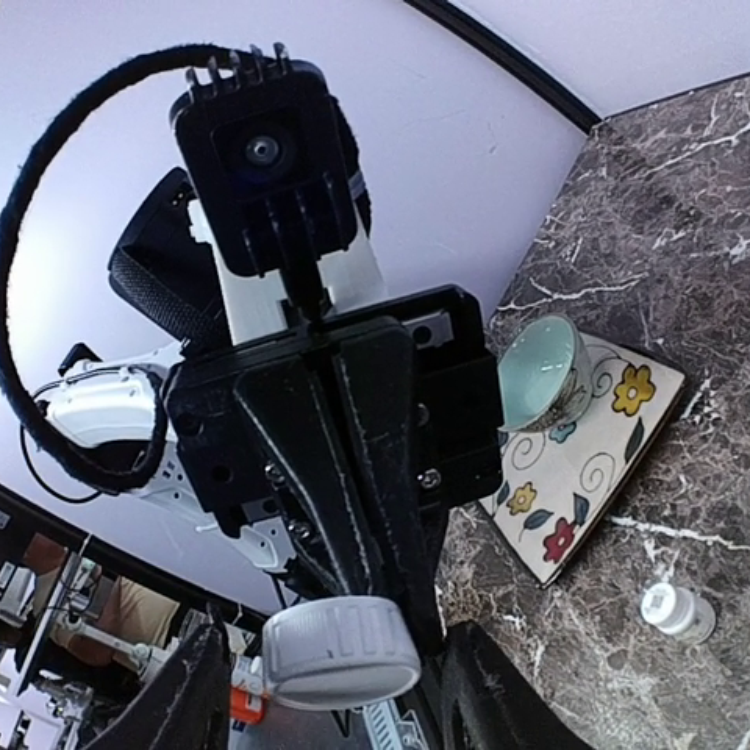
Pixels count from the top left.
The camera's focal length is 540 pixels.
Operator: Horizontally in the camera view, the space between the small white bottle seen at (x=680, y=613) and the white round cap seen at (x=339, y=652) lies on which side of the white round cap seen at (x=339, y=652), right or left?
Options: left | right
Robot: right
Operator: A vertical line sweeps across the photo from left to right. Which does it reach last, the small white bottle seen at (x=680, y=613) or the white round cap seen at (x=339, y=652)?
Options: the small white bottle | the white round cap
Robot: the small white bottle
